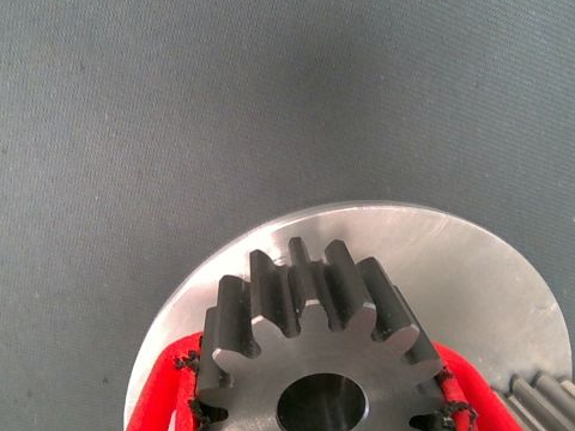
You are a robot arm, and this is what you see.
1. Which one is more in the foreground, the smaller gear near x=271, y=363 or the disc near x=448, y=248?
the smaller gear
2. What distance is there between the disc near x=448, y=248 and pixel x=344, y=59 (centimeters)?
roughly 5.7 cm
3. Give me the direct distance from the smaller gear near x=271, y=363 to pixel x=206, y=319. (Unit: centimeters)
roughly 2.3 cm
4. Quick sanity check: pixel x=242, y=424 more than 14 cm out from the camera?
no
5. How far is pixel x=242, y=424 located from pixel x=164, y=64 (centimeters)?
roughly 8.3 cm
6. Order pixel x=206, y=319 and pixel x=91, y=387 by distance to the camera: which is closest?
pixel x=206, y=319
